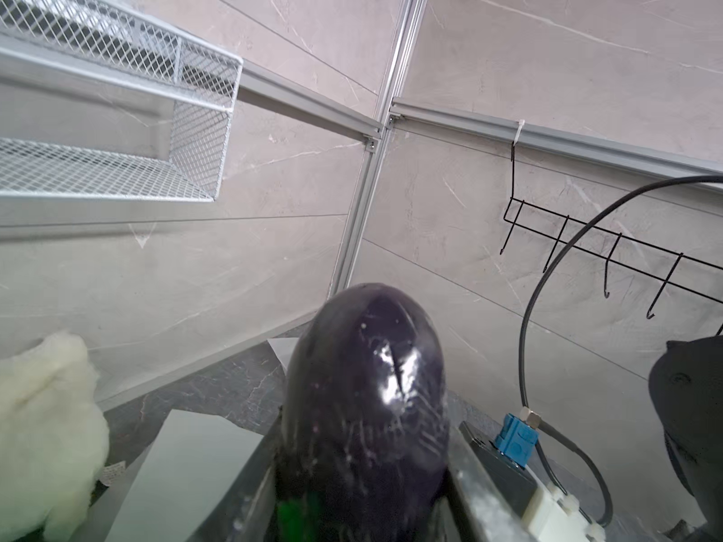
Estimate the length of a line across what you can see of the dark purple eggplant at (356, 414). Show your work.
True size ≈ 3.8 cm
Edges: (280, 408), (449, 422)
Size in the image = √((449 − 280)² + (422 − 408)²) = 170 px
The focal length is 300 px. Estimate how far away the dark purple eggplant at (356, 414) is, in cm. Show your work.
Distance = focal length × true size / size in the image = 300 × 3.8 / 170 = 6.7 cm
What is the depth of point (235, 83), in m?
0.27
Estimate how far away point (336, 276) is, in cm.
78.1
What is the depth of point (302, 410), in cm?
6.5
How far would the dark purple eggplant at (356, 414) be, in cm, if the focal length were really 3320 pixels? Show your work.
Distance = focal length × true size / size in the image = 3320 × 3.8 / 170 = 74.2 cm
